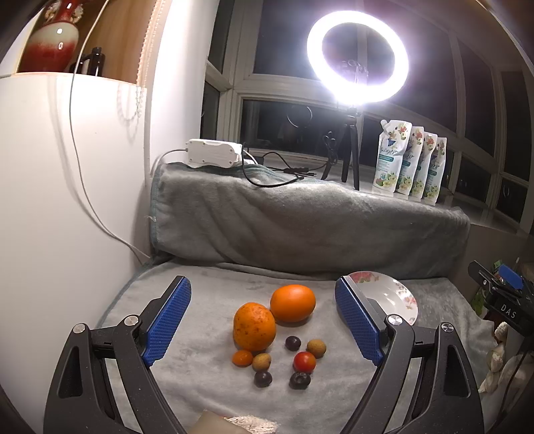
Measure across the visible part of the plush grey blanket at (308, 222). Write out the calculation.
Real span ≈ 20.2 cm
Edge pixels: (302, 274), (314, 179)
Span in pixels = √((314 − 302)² + (274 − 179)²) = 96 px
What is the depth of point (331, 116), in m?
1.009
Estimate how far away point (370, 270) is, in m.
0.421
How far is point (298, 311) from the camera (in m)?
0.294
